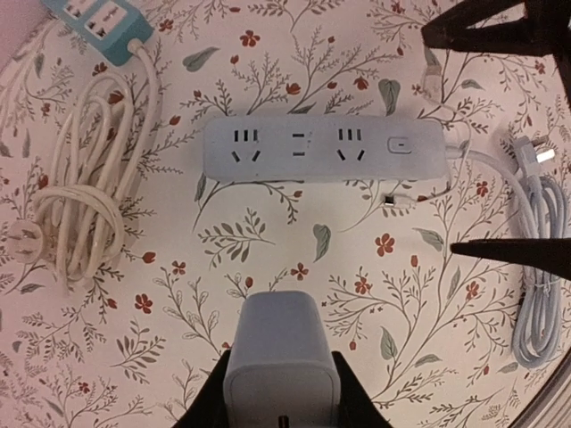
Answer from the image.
**Is the surface at (185, 306) at less than 30 cm from the camera?
(1) No
(2) Yes**
(2)

**Is the surface at (542, 209) at less than 44 cm from the camera?
(1) Yes
(2) No**
(1)

**Is the surface at (249, 105) at less than 50 cm from the camera?
(1) No
(2) Yes**
(2)

**Is the surface at (97, 389) at less than 16 cm from the camera?
(1) No
(2) Yes**
(1)

**Is the surface at (81, 413) at less than 10 cm from the camera?
(1) Yes
(2) No**
(2)

**Is the surface at (302, 368) at less than 8.4 cm from the camera?
(1) Yes
(2) No**
(1)

**Would you say the surface at (542, 183) lies more than 10 cm from where the camera is?
(1) No
(2) Yes**
(2)

